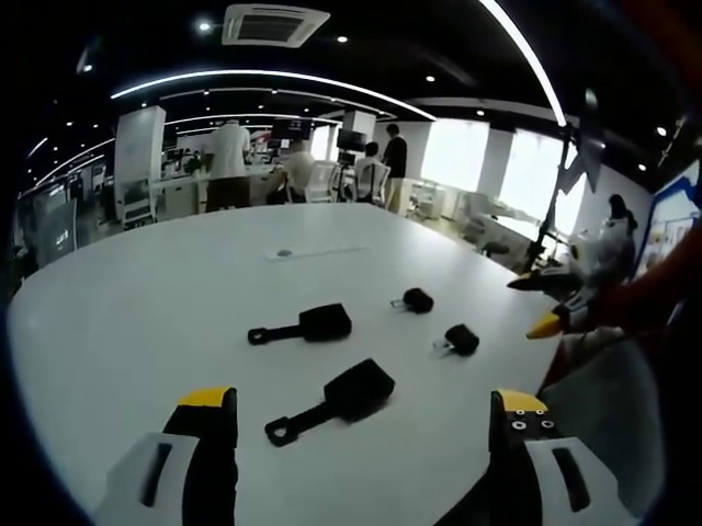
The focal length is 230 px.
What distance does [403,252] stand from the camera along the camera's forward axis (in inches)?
26.95

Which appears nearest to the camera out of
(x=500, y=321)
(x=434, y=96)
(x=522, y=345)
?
(x=522, y=345)

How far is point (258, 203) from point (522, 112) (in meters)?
4.68

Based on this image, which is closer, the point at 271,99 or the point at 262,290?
the point at 262,290

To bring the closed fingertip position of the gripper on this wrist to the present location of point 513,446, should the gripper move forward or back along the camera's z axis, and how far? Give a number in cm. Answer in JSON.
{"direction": "back", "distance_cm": 6.5}

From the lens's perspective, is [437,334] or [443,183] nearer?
[437,334]

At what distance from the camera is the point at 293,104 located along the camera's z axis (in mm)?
4812

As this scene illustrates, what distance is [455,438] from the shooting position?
0.695ft

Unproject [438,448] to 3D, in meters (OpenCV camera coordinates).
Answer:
(0.085, 0.188, 0.201)

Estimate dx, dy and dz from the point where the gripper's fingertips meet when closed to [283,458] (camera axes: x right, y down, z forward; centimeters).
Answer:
(-8.2, 11.9, 5.7)

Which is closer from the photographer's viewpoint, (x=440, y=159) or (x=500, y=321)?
(x=500, y=321)

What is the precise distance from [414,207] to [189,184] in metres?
3.82

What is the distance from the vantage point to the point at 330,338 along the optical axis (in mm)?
341

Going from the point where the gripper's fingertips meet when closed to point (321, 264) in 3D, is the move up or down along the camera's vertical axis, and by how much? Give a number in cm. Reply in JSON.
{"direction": "up", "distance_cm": 9.8}

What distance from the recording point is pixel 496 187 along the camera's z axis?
366.4 cm

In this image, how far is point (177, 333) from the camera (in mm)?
277

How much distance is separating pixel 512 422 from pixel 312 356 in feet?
0.90

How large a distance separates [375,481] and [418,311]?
31.4 cm

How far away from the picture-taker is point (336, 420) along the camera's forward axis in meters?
0.23

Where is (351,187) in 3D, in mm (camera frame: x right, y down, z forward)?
(-146, -1267, 2974)

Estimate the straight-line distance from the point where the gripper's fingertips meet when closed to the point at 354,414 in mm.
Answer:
151

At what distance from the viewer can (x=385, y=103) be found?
4463 mm

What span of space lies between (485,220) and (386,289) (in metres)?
2.01

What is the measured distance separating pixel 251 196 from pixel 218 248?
270.4 cm

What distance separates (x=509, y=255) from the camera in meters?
1.89

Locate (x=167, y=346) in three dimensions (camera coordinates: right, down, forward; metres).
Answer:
(-0.295, 0.099, 0.249)

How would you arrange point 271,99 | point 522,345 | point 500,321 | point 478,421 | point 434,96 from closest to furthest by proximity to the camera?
point 478,421 → point 522,345 → point 500,321 → point 434,96 → point 271,99
